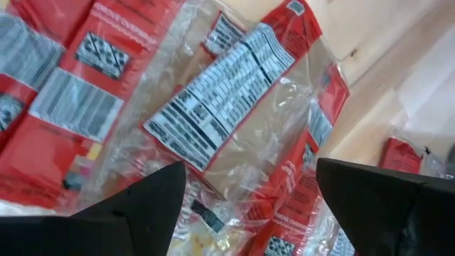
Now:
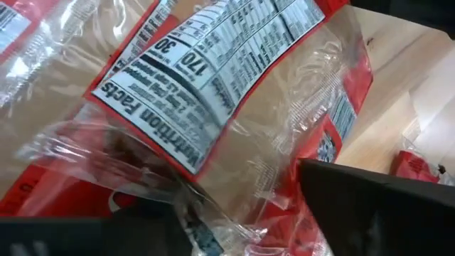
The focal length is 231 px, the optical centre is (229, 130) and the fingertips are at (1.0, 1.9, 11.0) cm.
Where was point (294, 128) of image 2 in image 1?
[277, 143]
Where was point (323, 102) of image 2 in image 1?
[301, 121]
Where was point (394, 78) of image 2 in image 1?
[378, 79]
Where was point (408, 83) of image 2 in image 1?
[392, 81]
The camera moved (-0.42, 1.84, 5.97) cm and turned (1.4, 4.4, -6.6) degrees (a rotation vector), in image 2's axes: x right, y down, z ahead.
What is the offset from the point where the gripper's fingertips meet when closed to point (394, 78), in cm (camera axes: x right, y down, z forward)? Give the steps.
In image 1: (378, 79)
Lens distortion: small
Without the rotation = (378, 79) rotated by (-1.4, -4.4, 6.6) degrees = (358, 103)
Shift in x = 358 − 394 = -36 px
Pixels from centre = 358 − 229 = 129 px
Depth = (focal length × move right − pixels from centre × move ahead) / shift = (231 × (-0.42) − 129 × 5.97) / (-36) = (-97.02 − 770.13) / (-36) = -867.15 / (-36) = 24.1 cm
Right of the camera ≈ 17.5 cm
Down from the camera ≈ -5.5 cm
From the fingertips = (right, down, depth) − fingertips = (17.5, -5.5, 24.1) − (1.0, 1.9, 11.0) = (16.5, -7.4, 13.1) cm
Would closing now pinch that exact spot? no
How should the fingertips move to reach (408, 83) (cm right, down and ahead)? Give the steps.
In image 1: (392, 81)
Lens distortion: small
Without the rotation = (392, 81) rotated by (-1.4, -4.4, 6.6) degrees = (370, 106)
Shift in x = 370 − 408 = -38 px
Pixels from centre = 370 − 229 = 141 px
Depth = (focal length × move right − pixels from centre × move ahead) / shift = (231 × (-0.42) − 141 × 5.97) / (-38) = (-97.02 − 841.77) / (-38) = -938.79 / (-38) = 24.7 cm
Right of the camera ≈ 19.4 cm
Down from the camera ≈ -5.1 cm
From the fingertips = (right, down, depth) − fingertips = (19.4, -5.1, 24.7) − (1.0, 1.9, 11.0) = (18.4, -7.0, 13.7) cm
Would closing now pinch that exact spot? no
